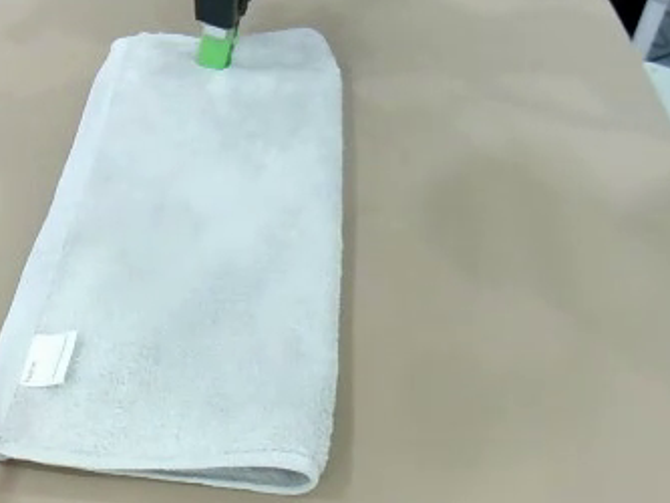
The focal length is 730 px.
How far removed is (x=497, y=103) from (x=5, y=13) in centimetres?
41.6

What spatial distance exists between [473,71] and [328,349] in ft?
0.981

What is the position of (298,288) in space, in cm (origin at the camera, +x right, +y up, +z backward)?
(-1.9, -2.0, -39.4)

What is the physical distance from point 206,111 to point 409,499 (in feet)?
0.967

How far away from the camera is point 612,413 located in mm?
369

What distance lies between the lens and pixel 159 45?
54.0 cm

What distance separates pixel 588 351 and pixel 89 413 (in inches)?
10.64

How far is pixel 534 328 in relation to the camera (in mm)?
400

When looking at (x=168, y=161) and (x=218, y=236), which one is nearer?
(x=218, y=236)

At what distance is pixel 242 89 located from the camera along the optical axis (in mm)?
511

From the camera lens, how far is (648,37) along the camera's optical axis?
1.969 metres

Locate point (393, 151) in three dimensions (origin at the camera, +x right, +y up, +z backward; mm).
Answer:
(40, 67, -485)

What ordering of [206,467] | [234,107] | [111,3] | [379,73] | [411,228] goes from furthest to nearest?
[111,3], [379,73], [234,107], [411,228], [206,467]

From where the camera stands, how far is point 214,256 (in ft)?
1.323

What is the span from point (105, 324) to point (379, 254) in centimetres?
15.9

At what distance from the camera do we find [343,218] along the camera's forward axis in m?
0.438

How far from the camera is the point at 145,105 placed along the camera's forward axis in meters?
0.489

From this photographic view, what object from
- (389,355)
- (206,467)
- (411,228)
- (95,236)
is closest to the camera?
(206,467)

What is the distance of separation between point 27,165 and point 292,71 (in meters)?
0.205

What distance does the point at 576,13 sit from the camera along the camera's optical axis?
2.219 ft

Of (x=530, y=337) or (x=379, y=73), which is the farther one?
(x=379, y=73)

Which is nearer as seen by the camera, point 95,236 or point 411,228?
point 95,236

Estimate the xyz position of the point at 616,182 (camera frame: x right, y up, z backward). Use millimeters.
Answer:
(203, 54, -501)
